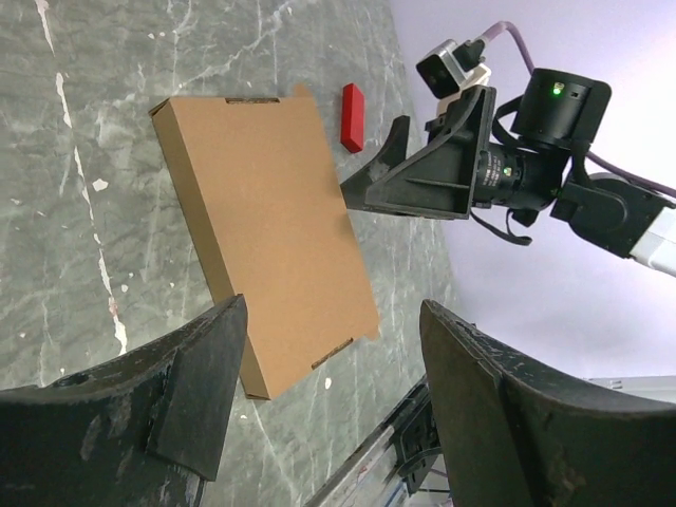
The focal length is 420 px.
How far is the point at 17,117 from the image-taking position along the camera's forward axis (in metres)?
0.20

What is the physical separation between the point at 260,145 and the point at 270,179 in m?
0.03

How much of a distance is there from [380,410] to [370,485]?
7.3cm

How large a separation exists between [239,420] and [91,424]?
23.9cm

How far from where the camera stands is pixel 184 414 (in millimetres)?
95

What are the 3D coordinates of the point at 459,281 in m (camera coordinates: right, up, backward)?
(0.231, -0.047, -0.778)

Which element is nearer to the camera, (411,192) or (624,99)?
(411,192)

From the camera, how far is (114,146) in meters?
0.24

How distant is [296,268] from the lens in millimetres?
315

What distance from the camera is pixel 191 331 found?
0.11 meters

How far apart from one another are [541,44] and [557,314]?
1.452ft

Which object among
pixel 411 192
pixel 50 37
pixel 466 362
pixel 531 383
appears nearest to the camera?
pixel 531 383

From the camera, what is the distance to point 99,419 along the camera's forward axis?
2.51 inches

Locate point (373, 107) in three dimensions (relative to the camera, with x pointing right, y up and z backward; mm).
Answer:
(51, 208, -576)

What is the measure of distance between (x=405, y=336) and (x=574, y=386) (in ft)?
1.49

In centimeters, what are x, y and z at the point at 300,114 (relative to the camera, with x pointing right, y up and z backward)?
(-3.1, 12.1, -35.3)

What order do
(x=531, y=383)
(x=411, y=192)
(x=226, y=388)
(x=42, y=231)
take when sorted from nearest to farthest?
(x=531, y=383), (x=226, y=388), (x=42, y=231), (x=411, y=192)

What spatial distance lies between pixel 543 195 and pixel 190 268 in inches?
12.47

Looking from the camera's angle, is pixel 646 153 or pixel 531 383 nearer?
pixel 531 383

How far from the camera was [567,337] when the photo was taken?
0.70 meters

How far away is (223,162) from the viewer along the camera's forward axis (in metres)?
0.28

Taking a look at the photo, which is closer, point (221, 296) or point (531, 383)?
point (531, 383)

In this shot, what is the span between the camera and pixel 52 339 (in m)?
0.20
